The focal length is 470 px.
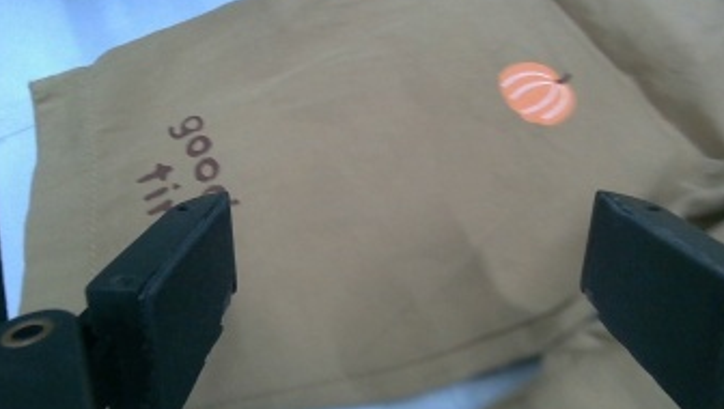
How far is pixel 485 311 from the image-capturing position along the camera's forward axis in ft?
0.431

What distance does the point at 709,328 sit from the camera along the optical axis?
6.7cm

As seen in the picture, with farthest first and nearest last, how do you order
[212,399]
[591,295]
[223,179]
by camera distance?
[223,179], [212,399], [591,295]

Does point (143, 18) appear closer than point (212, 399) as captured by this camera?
No

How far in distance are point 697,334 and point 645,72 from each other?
12.4 cm

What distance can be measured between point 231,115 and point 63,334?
0.391ft

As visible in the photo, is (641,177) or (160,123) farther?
(160,123)

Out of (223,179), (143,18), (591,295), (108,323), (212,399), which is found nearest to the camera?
(108,323)

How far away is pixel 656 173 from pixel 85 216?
18.6cm

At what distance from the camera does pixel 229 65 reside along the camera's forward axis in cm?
18.1

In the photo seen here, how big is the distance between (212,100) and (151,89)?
0.025m

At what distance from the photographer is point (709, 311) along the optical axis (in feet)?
0.220

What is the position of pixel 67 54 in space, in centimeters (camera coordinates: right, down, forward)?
(-11.9, -6.1, 18.7)

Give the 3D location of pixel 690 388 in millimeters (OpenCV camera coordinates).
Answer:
(50, 28, 71)

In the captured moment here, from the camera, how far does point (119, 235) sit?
15.1 centimetres

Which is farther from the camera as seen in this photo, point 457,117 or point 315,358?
point 457,117

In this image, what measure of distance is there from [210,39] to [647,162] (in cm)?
16.7

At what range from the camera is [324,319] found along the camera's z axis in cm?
13.5

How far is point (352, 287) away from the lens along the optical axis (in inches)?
5.48

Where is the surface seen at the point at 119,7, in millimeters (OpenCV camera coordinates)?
(-104, -85, 198)

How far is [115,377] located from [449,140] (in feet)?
0.403

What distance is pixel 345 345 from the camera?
13.1 centimetres

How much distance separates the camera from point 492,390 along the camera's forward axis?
12.6cm
